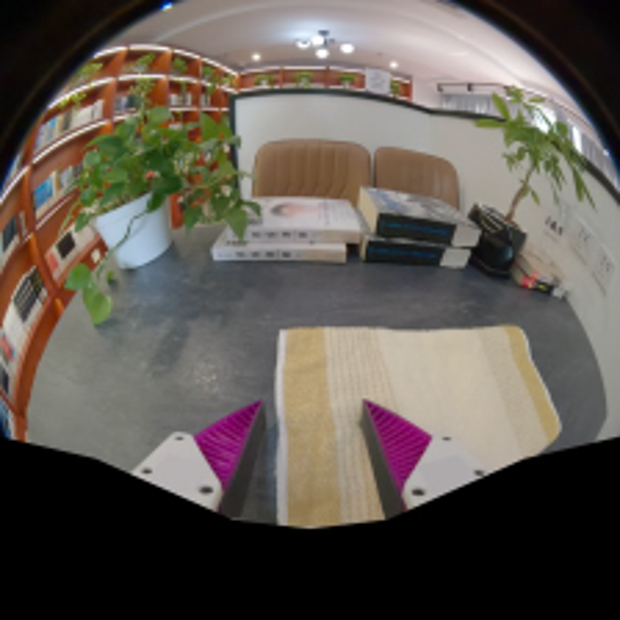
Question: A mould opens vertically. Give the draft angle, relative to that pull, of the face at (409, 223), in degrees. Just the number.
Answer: 9

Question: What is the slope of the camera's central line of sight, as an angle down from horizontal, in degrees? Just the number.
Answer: 45

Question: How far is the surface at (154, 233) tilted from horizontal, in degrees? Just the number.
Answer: 82

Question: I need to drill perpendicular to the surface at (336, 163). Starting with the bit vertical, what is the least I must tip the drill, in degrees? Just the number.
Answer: 76

